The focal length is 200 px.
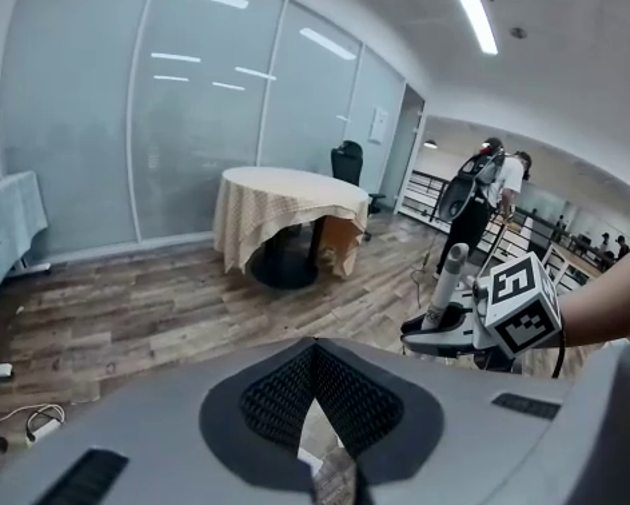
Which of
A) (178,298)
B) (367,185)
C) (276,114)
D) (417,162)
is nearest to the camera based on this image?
(178,298)

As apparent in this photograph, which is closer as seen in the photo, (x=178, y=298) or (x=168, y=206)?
(x=178, y=298)

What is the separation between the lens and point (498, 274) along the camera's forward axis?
0.640ft

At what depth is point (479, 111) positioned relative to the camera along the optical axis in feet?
8.003

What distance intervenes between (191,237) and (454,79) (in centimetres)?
489.4

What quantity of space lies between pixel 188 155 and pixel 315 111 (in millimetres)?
1347

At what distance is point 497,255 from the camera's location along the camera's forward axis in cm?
291.0

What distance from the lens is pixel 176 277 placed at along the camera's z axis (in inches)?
51.22

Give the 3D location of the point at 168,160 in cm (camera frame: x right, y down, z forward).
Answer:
(-114.6, -70.2, 128.3)

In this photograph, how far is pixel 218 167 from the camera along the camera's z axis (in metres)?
1.571

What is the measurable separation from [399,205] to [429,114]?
1954 mm

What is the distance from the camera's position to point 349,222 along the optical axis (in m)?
1.460

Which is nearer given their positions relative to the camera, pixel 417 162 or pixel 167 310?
pixel 167 310

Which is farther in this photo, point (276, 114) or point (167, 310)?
point (276, 114)

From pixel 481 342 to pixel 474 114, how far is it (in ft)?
14.106

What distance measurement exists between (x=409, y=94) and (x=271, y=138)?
3.019 metres

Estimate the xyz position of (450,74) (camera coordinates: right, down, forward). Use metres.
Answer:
(2.563, -3.295, 2.543)

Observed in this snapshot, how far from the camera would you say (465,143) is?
10.492 feet

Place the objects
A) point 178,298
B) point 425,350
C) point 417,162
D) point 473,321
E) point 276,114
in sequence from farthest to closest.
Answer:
1. point 417,162
2. point 276,114
3. point 178,298
4. point 425,350
5. point 473,321

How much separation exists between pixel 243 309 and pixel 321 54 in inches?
96.14

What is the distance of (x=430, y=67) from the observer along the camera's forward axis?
2.545 m

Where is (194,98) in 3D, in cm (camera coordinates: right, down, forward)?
(-92.5, -116.3, 115.4)

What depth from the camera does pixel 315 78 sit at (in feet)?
5.392
